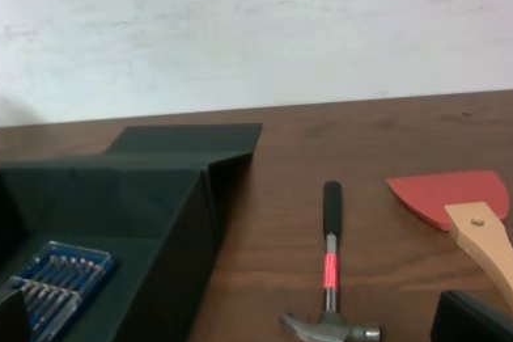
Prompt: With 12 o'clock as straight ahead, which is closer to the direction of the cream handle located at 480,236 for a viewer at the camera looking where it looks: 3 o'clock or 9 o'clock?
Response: 3 o'clock

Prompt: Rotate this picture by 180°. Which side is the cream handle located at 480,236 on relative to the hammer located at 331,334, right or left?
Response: left

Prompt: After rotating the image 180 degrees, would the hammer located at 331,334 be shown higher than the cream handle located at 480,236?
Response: yes

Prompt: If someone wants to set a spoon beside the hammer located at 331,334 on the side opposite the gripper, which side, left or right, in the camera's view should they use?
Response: right

